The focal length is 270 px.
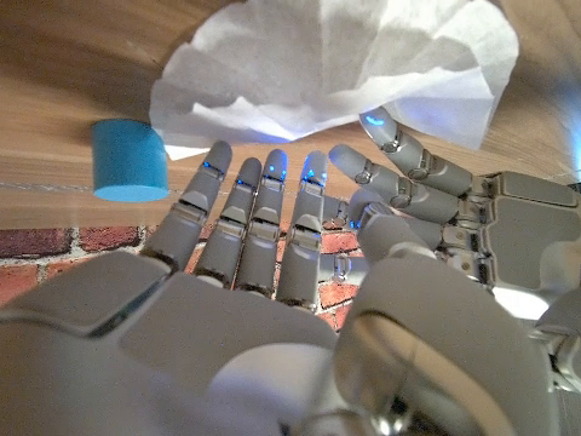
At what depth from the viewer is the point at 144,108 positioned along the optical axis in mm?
138

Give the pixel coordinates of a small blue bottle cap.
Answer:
[127,159]

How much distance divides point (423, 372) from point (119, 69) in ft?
0.454

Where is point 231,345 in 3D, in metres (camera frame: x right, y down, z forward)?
(-0.013, 0.027, 0.059)

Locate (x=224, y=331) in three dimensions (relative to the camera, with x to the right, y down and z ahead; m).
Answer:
(-0.015, 0.025, 0.062)

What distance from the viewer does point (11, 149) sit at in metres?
0.165

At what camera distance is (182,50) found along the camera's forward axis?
4.08 inches

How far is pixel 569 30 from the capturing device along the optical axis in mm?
120

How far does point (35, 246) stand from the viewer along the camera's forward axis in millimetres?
421

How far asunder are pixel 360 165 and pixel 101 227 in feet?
1.584

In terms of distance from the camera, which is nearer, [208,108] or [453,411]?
[453,411]

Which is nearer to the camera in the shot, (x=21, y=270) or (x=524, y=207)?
(x=524, y=207)

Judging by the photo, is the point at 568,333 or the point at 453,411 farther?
the point at 568,333

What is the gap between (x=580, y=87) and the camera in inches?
6.87

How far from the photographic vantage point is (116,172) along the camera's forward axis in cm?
14.0

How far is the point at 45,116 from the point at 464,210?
0.246 metres

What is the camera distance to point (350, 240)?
0.891 meters

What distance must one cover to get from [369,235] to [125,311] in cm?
8.5
